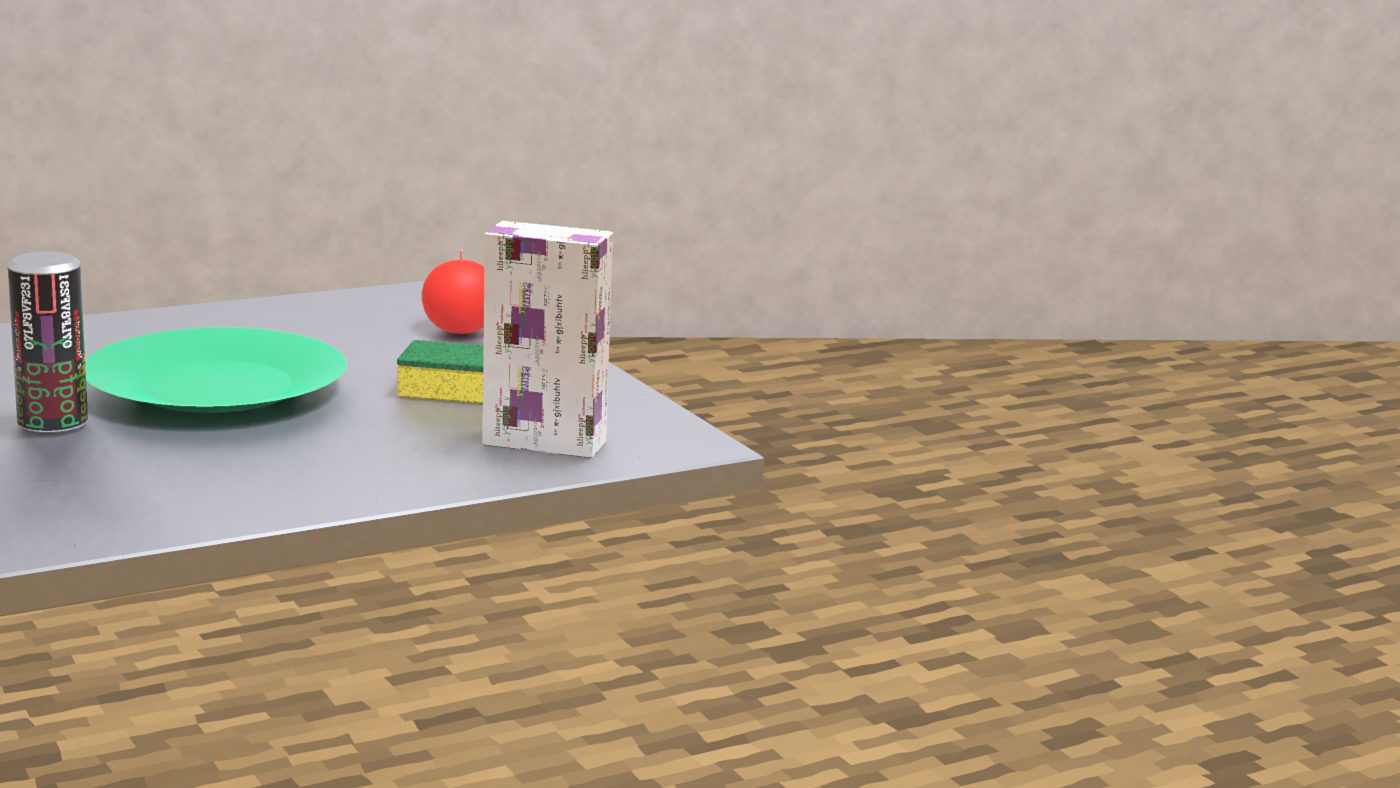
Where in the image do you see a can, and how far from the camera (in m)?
(48, 342), 1.603 m

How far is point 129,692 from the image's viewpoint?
2.80m

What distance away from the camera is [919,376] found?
4256 millimetres

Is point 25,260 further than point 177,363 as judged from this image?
No

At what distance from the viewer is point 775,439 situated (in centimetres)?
385.8

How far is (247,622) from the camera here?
301.8 cm

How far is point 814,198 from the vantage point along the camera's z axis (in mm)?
4379

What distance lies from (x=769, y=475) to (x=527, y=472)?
6.878 ft

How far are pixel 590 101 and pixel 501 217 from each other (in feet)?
0.98

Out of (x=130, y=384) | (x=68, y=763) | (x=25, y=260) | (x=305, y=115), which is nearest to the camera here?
(x=25, y=260)

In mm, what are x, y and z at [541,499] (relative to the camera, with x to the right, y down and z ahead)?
(-117, 78, 1567)

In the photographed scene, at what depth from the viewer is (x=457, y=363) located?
173.7cm

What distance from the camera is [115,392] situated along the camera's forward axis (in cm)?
167.6

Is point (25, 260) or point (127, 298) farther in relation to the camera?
point (127, 298)

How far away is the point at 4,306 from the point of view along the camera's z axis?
13.899 ft

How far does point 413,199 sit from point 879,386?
101.0 centimetres

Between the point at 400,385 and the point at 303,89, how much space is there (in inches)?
100.58

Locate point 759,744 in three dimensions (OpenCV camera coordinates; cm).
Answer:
(7.7, 45.3, 273.7)

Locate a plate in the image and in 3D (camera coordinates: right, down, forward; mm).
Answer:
[214, 368], at (-410, -22, 1790)
